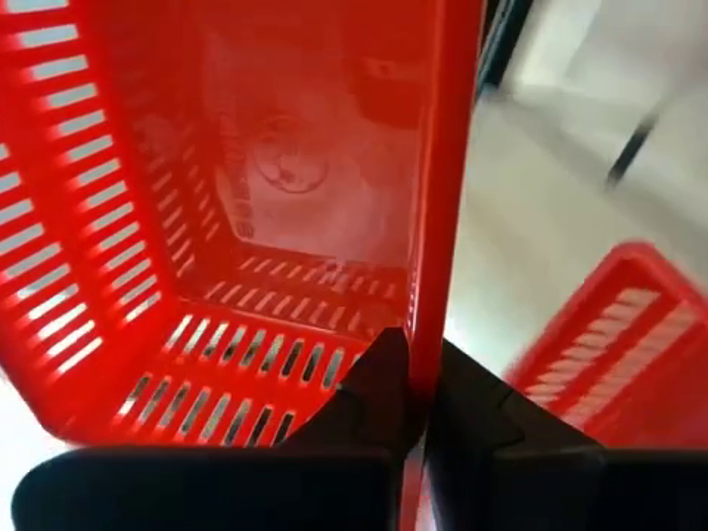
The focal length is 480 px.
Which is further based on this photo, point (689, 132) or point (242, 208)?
point (689, 132)

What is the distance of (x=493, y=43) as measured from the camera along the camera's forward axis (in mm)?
493

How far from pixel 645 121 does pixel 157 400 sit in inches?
14.47

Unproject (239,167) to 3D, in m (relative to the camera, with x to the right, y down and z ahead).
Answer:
(-0.044, -0.038, 0.188)

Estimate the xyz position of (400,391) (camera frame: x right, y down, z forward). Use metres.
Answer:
(0.007, 0.019, 0.073)

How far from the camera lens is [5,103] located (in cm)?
14.8

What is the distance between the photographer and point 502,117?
500mm

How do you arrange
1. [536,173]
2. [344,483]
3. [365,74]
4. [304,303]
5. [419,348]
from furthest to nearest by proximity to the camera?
[536,173] > [304,303] > [365,74] > [419,348] > [344,483]

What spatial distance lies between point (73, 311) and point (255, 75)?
10.6 centimetres

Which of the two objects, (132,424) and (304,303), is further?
(304,303)

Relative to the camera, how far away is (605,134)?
1.232ft

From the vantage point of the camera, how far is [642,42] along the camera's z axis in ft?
1.135

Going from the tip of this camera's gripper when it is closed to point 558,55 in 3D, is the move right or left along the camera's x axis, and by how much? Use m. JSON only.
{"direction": "right", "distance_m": 0.171}

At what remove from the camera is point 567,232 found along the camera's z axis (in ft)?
1.353

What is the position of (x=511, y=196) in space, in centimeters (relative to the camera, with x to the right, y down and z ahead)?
(16.2, -7.0, 48.4)

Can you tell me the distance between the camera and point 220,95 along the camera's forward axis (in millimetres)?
173

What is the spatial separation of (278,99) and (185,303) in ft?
0.325

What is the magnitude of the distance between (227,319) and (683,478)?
0.192 metres

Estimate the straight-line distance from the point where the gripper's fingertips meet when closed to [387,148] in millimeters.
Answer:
87

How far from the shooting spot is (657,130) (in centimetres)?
33.4

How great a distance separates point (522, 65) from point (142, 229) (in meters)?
0.418

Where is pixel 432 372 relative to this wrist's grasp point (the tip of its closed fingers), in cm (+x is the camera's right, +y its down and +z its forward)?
(-0.2, -0.3, -3.1)

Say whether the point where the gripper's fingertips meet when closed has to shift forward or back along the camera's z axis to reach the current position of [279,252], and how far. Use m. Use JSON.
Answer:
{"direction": "forward", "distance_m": 0.095}

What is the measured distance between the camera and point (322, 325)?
0.205 meters

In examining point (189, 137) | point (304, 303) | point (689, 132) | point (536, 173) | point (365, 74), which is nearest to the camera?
point (365, 74)

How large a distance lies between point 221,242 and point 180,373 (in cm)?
5.6

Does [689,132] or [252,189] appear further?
[689,132]
